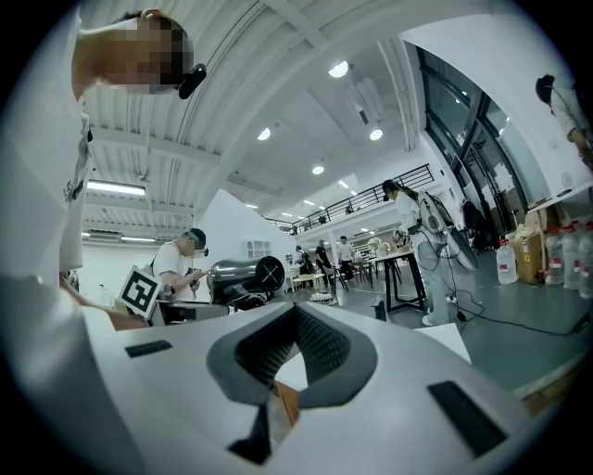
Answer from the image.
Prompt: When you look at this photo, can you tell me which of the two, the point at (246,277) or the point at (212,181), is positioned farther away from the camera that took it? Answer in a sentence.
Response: That would be the point at (212,181).

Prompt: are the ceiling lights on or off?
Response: they're switched on

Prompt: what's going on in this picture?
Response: it's a fisheye view of a big white indoor workspace with several people standing and working around tables, with a gripper's dark textured fingers in the foreground.

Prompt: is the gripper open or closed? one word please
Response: open

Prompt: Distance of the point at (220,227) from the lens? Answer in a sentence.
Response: It's roughly 3.45 metres from the lens.

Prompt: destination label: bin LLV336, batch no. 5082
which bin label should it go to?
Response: it should go to bin LLV336.

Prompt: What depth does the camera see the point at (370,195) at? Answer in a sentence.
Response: The depth is 6.35 metres.

